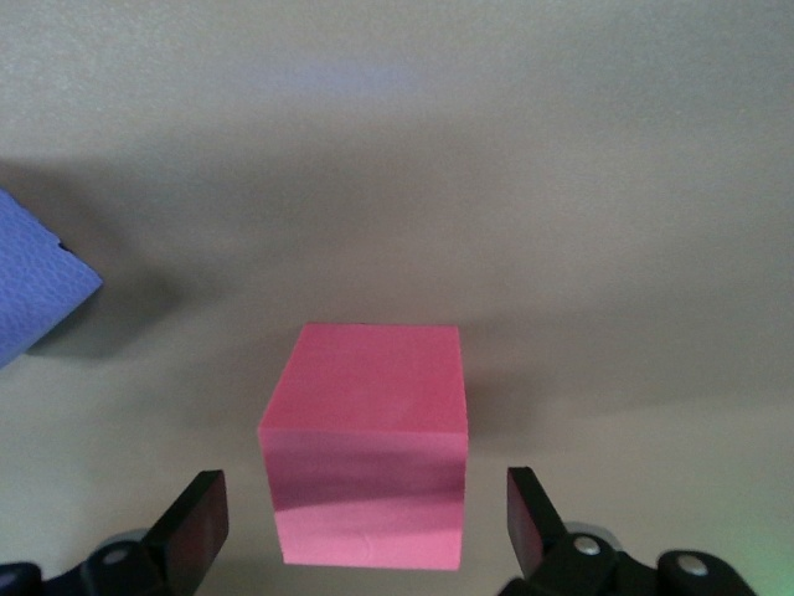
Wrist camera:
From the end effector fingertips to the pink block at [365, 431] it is 1.7 inches.
